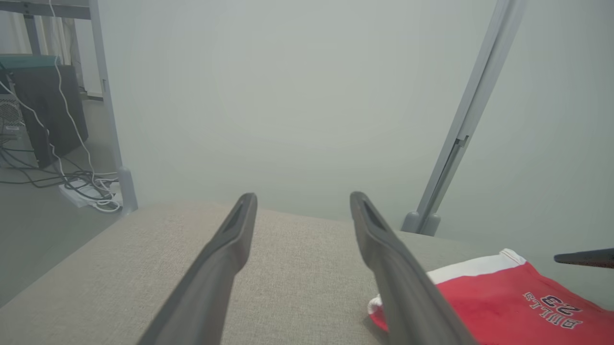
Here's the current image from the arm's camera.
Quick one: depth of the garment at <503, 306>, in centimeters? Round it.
27 centimeters

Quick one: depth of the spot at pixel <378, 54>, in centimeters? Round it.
57 centimeters

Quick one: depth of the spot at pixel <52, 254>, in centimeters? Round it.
71 centimeters

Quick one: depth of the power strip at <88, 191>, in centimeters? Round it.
100 centimeters

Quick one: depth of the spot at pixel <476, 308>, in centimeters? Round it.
26 centimeters

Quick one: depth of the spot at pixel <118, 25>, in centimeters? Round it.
56 centimeters

